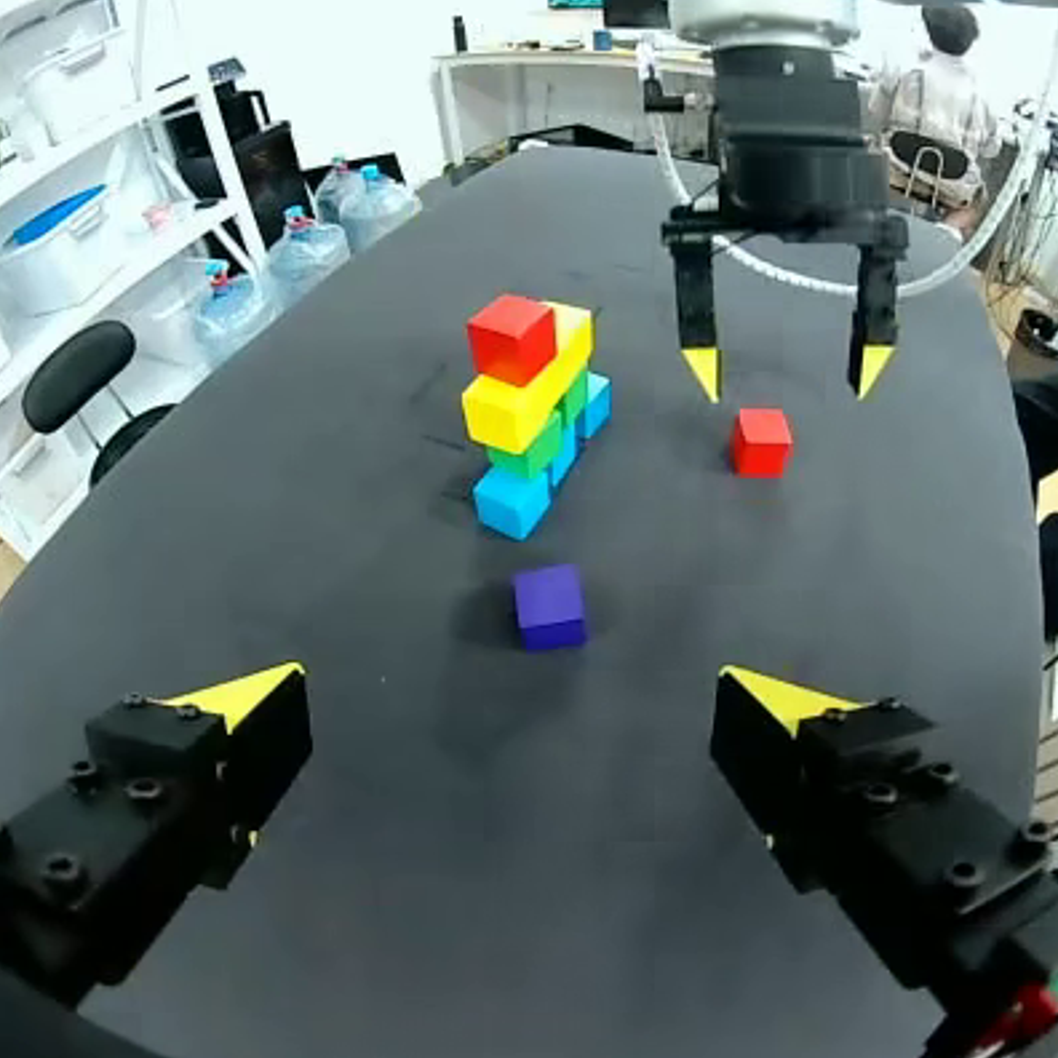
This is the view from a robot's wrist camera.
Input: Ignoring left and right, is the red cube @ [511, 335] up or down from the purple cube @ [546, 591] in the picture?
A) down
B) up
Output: B
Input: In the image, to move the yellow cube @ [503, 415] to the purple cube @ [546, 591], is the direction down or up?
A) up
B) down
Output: B
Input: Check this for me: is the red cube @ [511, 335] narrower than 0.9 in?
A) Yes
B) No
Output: B
